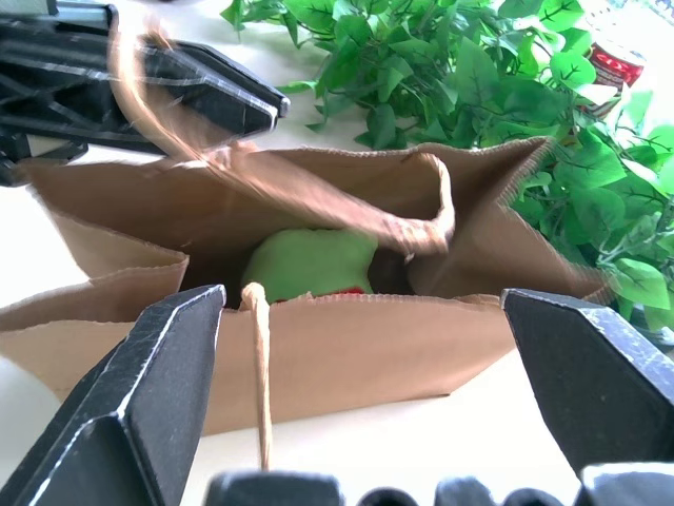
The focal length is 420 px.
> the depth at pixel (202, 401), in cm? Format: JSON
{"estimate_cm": 8.6}
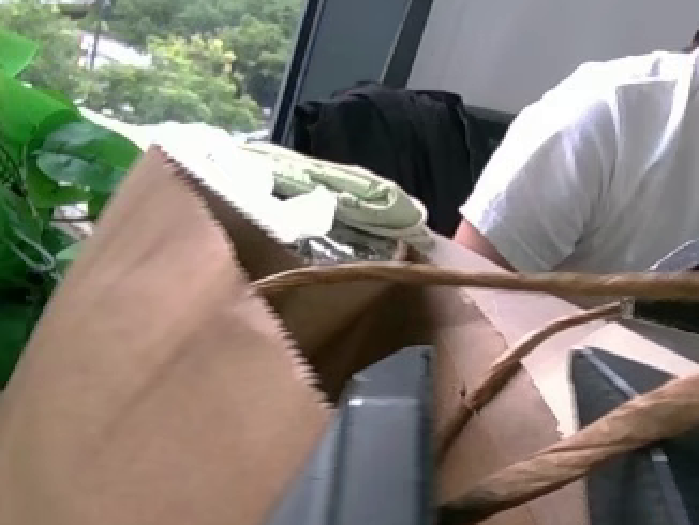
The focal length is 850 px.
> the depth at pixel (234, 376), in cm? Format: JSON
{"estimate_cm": 12.2}
